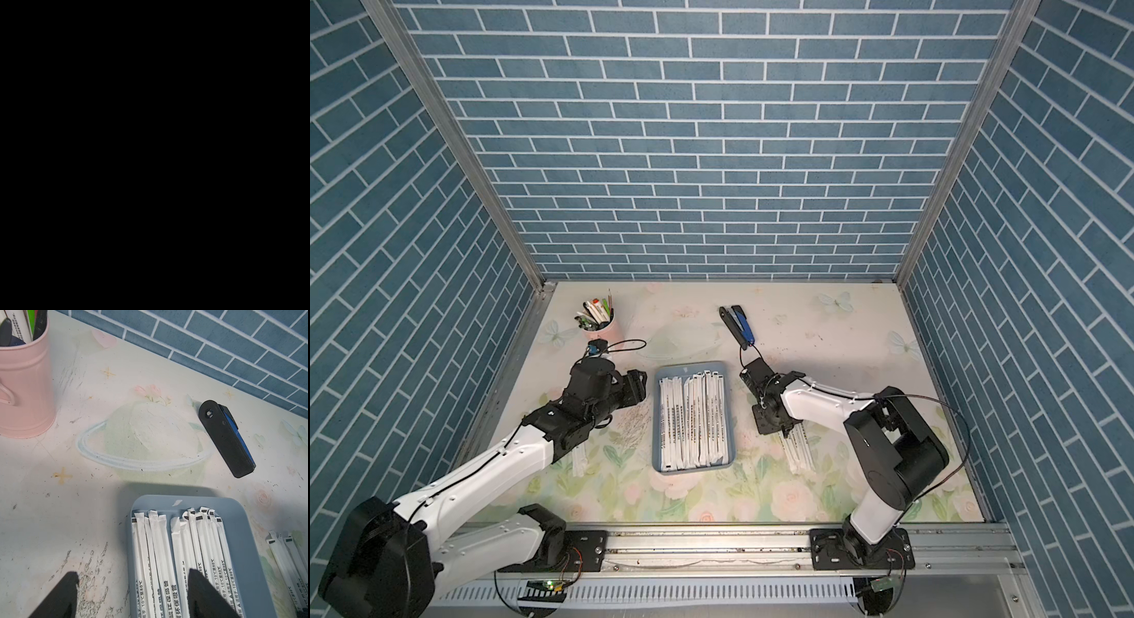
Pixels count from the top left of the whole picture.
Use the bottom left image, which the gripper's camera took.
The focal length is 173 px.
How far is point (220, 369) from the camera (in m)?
0.476
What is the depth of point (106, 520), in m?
0.230
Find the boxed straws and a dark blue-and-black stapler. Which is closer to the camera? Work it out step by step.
Boxed straws: pixel (163, 550), depth ≈ 22.7 cm
Dark blue-and-black stapler: pixel (226, 440), depth ≈ 34.1 cm
Compare the depths: 22.7 < 34.1
Closer: boxed straws
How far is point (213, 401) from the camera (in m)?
0.348
